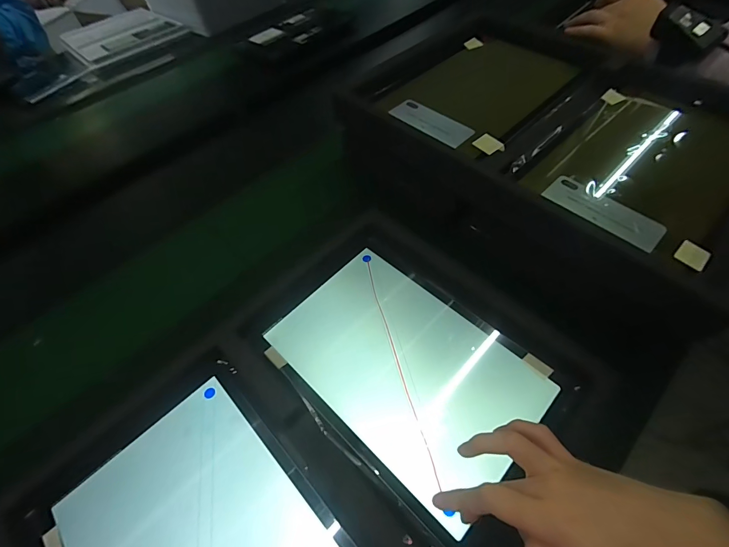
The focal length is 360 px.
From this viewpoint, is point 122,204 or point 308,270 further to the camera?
point 122,204

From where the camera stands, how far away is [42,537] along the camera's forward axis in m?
0.27

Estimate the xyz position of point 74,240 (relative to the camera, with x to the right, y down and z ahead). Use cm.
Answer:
(-44.1, -5.0, 54.3)

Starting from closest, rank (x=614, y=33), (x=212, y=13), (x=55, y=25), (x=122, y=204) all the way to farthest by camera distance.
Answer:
(x=614, y=33)
(x=122, y=204)
(x=212, y=13)
(x=55, y=25)

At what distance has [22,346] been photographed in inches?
15.79

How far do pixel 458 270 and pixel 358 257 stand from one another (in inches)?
4.36

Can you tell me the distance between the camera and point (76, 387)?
35.5 centimetres

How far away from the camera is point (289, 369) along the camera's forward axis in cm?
33.1

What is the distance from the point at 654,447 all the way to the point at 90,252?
1316 millimetres

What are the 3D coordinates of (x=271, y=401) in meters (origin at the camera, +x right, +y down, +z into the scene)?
(-0.082, 0.113, 0.315)

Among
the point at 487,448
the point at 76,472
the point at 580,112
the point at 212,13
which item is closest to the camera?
the point at 487,448

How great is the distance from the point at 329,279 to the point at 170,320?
181 mm

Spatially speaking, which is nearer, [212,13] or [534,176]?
[534,176]

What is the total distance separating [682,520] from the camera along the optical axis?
0.19 m

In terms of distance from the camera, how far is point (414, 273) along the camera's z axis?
376 millimetres

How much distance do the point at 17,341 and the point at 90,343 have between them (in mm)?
100

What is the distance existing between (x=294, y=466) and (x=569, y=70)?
0.52 metres

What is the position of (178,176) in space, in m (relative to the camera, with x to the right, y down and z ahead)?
(-0.306, -0.160, 0.586)

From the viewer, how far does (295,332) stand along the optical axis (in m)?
0.36

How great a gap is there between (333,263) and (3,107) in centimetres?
83.1

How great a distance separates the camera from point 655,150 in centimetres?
38.9

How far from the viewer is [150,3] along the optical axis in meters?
0.94
